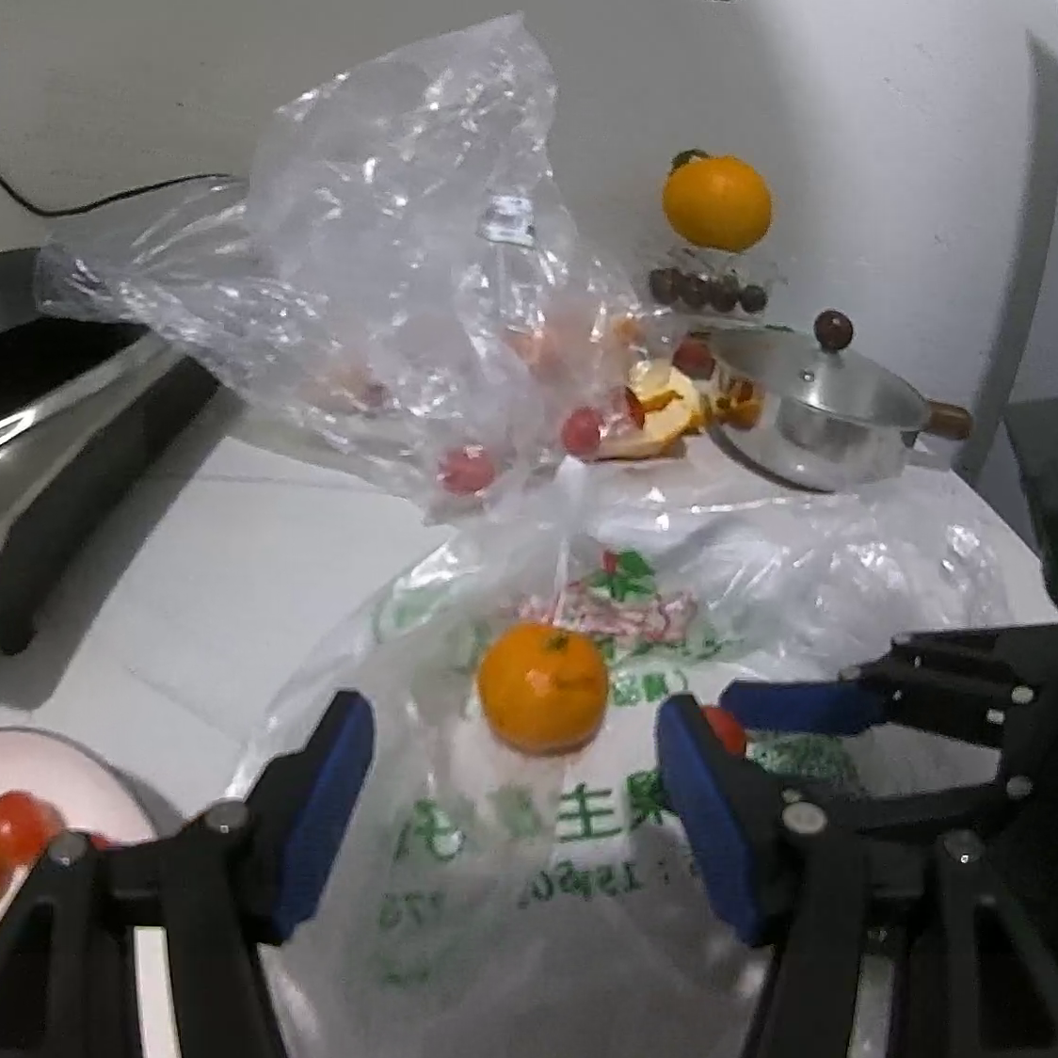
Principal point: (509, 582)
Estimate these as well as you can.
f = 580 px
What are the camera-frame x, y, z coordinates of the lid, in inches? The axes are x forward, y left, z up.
(11.5, -7.7, 3.4)

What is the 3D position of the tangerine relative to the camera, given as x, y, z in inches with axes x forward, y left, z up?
(7.0, -0.4, -1.5)

